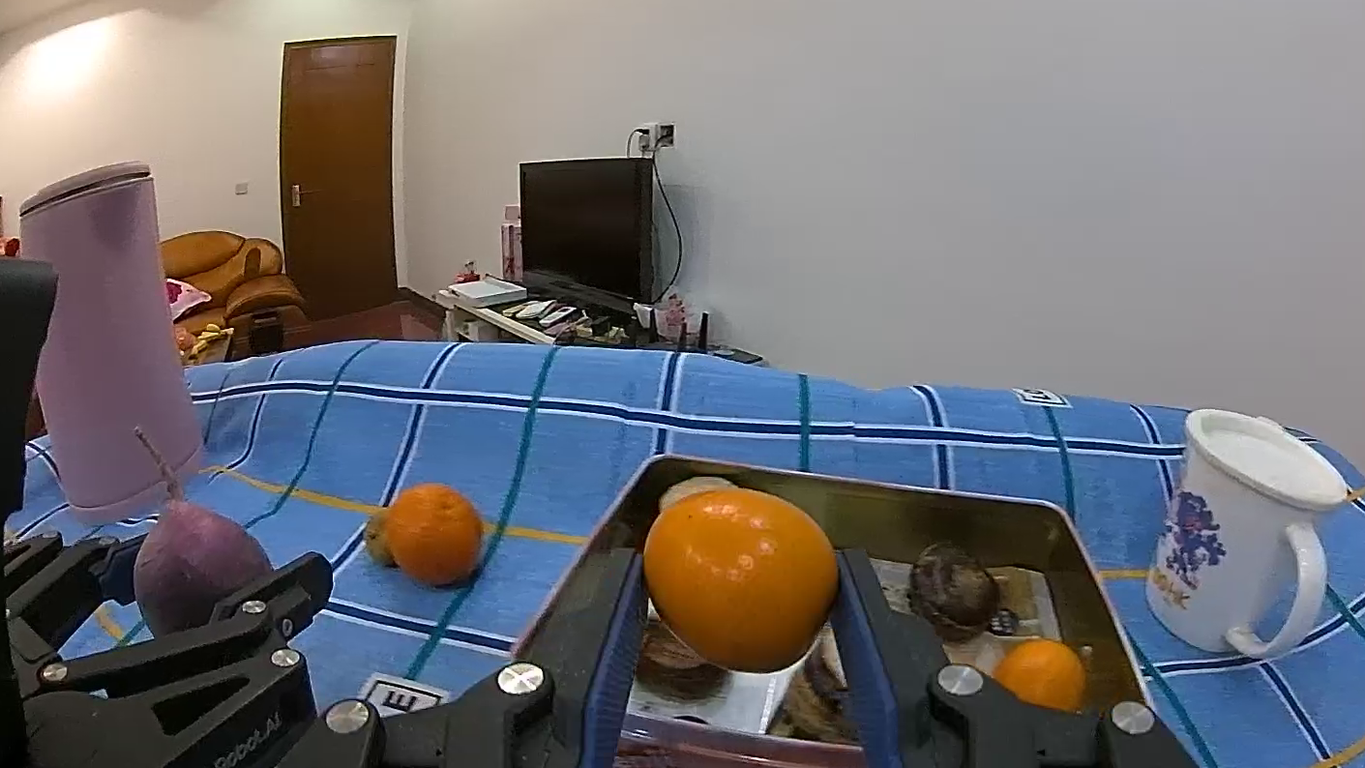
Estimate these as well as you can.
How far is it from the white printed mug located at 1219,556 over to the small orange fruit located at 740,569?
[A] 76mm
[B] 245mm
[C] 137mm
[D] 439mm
B
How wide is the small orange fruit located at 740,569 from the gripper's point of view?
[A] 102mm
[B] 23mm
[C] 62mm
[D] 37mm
D
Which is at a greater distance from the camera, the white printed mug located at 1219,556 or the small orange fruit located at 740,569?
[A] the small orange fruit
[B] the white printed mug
B
